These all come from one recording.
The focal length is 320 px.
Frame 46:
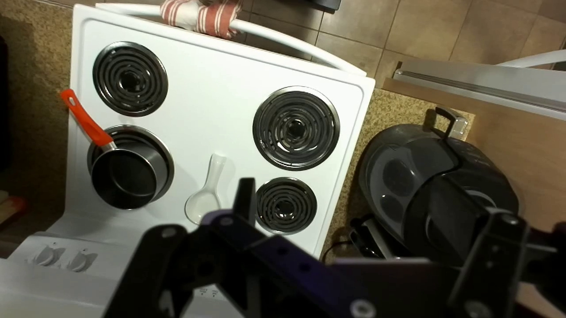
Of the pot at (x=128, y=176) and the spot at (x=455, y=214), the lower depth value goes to the spot at (x=455, y=214).
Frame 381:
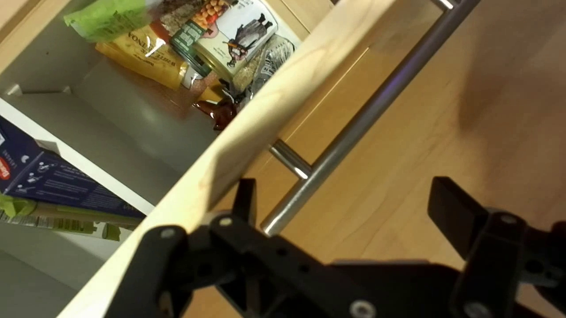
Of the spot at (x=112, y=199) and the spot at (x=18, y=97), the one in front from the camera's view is the spot at (x=18, y=97).
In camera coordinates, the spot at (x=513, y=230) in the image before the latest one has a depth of 11.1 centimeters.
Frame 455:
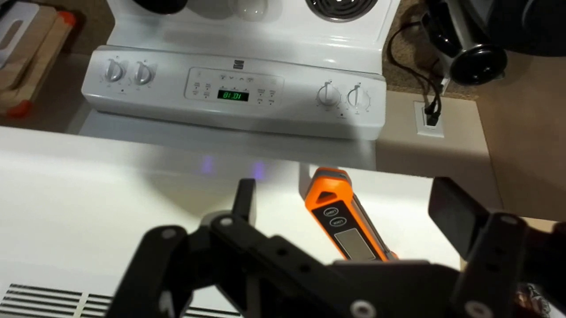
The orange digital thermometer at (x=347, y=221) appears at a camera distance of 26.2 centimeters.
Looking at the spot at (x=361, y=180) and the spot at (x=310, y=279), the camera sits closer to the spot at (x=310, y=279).
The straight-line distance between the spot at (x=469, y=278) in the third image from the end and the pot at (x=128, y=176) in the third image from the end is 87.7 centimeters.
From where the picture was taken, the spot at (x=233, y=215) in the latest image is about 11.8 centimeters away.
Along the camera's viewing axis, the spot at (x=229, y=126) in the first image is 86.1 centimeters out.
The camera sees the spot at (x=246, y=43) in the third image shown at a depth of 87.6 centimeters.
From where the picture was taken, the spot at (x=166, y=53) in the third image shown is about 82.6 centimeters away.
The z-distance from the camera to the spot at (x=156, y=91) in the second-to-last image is 61.8 centimeters.
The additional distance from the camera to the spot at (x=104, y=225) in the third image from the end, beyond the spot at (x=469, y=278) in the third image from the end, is 82.5 centimeters.
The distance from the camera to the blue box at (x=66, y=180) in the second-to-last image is 41.0 centimeters.
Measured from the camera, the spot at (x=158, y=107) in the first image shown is 83.7 centimeters away.
